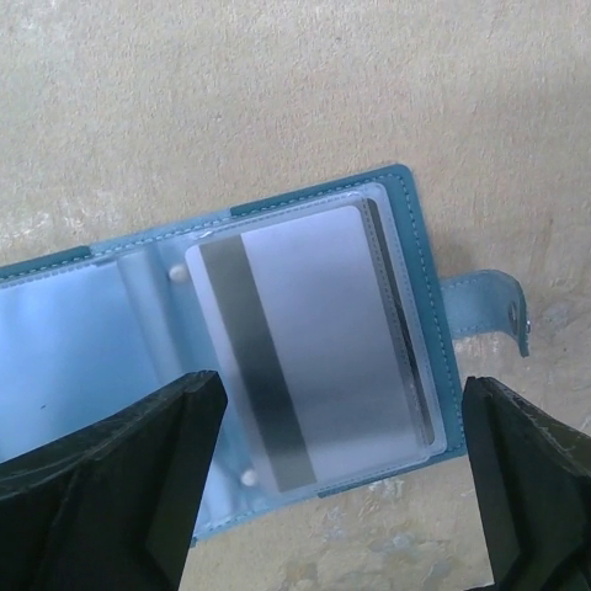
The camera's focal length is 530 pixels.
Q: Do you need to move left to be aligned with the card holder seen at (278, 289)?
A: Yes
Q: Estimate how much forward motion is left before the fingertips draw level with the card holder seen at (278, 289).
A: 30 mm
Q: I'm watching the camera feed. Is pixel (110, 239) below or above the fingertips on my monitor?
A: Above
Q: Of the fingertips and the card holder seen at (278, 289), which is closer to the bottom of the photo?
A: The fingertips
